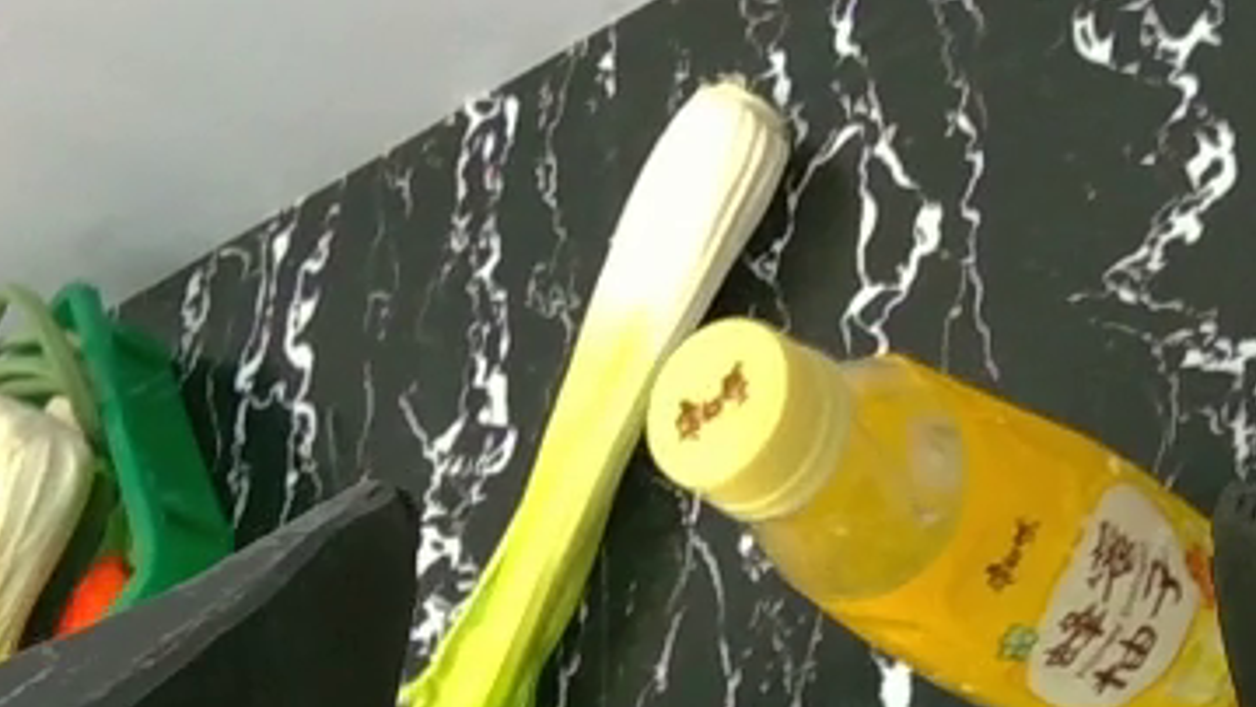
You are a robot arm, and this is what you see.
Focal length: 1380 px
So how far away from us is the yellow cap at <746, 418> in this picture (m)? 0.218 meters
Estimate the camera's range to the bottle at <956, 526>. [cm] 24.7 centimeters
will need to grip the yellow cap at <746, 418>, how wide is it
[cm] 3.2 centimeters
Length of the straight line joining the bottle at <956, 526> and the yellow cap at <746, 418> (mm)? 51 millimeters
